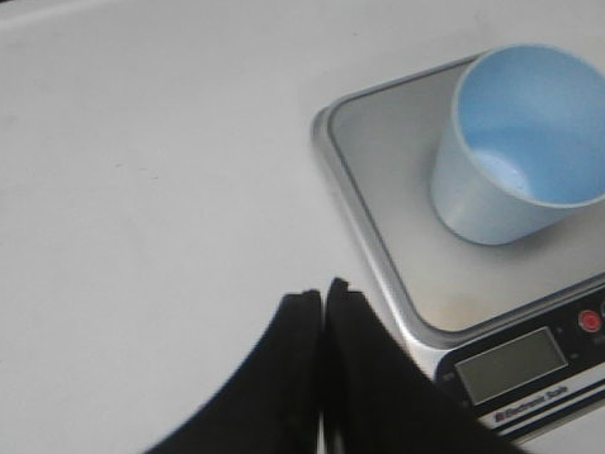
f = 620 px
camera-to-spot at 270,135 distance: 37.2 centimeters.
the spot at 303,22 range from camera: 40.1 centimeters.
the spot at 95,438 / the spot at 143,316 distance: 6.1 centimeters.
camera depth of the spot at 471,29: 40.3 centimeters.
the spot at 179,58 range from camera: 38.7 centimeters.
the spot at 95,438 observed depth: 31.2 centimeters.
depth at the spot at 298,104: 38.0 centimeters.
